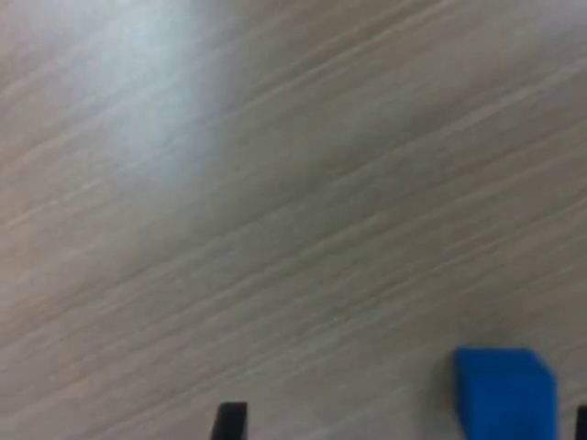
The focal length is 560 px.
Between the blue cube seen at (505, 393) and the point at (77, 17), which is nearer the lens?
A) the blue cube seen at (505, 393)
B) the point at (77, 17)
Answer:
A) the blue cube seen at (505, 393)
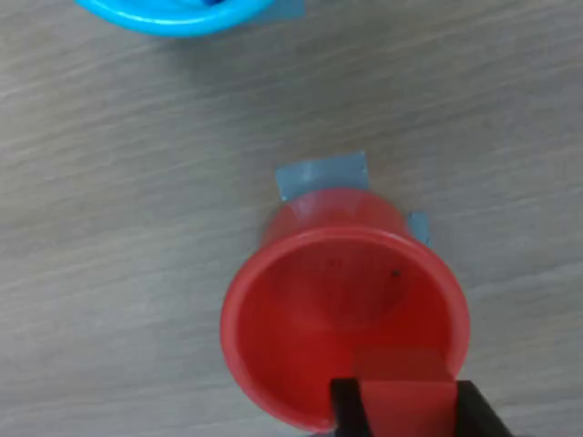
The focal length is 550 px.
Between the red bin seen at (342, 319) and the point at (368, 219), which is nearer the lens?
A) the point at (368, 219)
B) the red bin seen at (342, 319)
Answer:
A) the point at (368, 219)
